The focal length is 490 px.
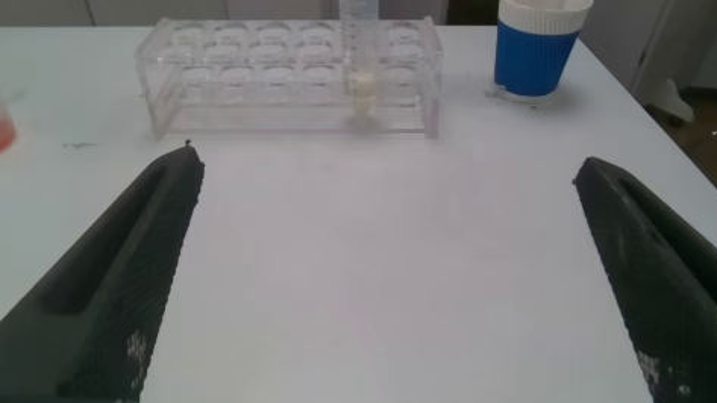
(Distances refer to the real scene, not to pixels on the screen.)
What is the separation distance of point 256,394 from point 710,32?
2032 millimetres

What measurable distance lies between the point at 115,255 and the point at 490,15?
270.9 cm

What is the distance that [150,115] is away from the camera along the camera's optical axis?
403mm

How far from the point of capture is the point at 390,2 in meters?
1.244

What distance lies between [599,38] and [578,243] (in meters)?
1.463

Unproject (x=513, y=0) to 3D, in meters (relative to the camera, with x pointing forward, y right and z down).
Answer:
(0.445, 0.140, -0.183)

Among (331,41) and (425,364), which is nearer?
(425,364)

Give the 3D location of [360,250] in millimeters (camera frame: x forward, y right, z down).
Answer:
(315, 1, 31)

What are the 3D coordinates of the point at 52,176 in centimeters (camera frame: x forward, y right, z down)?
(37.0, -23.5, -1.9)

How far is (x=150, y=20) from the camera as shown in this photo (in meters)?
1.367

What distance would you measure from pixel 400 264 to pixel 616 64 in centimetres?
157.1

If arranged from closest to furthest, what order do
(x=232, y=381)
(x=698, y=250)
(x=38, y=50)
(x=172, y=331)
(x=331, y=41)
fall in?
(x=698, y=250), (x=232, y=381), (x=172, y=331), (x=331, y=41), (x=38, y=50)

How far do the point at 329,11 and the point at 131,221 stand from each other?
109.9 centimetres

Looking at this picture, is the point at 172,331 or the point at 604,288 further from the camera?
the point at 604,288

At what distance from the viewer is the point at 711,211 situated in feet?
1.137

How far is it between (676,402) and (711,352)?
13 mm

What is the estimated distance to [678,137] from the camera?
1.647 m

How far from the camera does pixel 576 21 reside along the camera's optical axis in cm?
40.6

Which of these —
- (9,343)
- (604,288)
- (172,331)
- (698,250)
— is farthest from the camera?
(604,288)

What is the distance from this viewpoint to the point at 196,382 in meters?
0.246

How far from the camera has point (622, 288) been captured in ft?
0.339

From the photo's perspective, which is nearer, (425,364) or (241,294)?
(425,364)

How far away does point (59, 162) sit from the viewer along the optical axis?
382 millimetres
